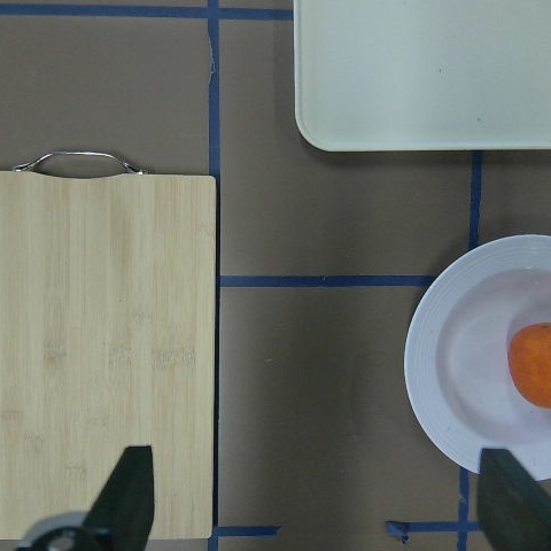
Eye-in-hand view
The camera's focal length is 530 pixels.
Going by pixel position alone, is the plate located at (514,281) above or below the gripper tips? above
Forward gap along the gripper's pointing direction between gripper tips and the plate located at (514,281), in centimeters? 32.4 centimeters
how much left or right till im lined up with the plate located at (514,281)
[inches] right: 8.2 inches
